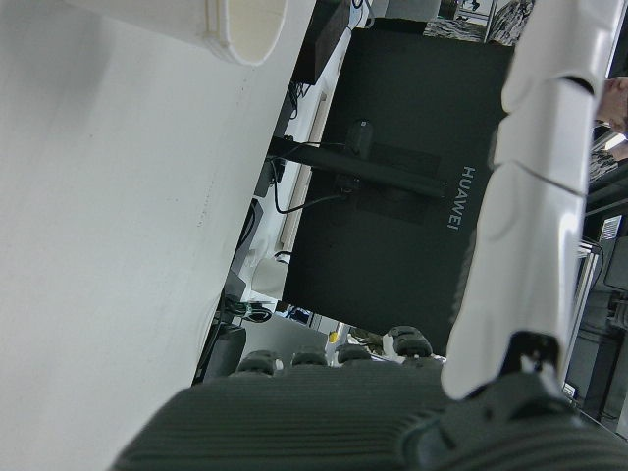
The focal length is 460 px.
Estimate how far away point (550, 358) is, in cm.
8.8
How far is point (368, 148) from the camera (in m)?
0.814
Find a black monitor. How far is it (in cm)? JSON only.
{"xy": [378, 255], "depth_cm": 80.4}
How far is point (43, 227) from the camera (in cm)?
29.6
